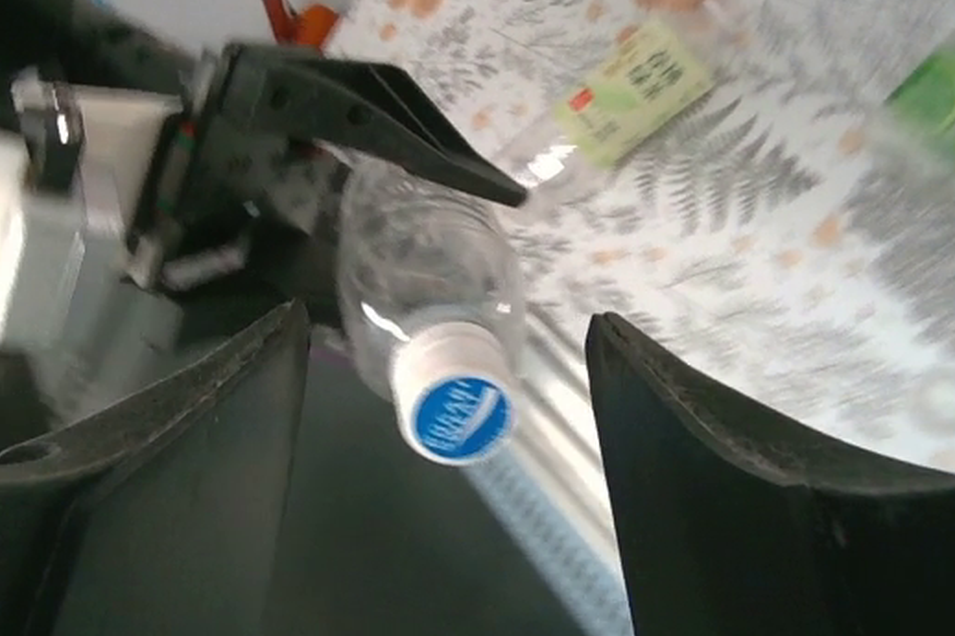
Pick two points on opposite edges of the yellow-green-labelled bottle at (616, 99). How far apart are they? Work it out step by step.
True size ≈ 5.9 cm
Endpoints: (592, 72), (649, 135)
Apparent size = √((649 - 592)² + (135 - 72)²) = 85 px
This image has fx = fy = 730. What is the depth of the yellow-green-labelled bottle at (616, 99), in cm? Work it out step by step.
Depth = focal length · true size / apparent size = 730 · 5.9 / 85 = 50.7 cm
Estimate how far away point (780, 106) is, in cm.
47.9
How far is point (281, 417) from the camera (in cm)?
12.4
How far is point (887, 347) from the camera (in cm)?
41.3
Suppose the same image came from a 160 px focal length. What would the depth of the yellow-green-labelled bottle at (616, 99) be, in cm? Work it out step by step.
Depth = focal length · true size / apparent size = 160 · 5.9 / 85 = 11.1 cm
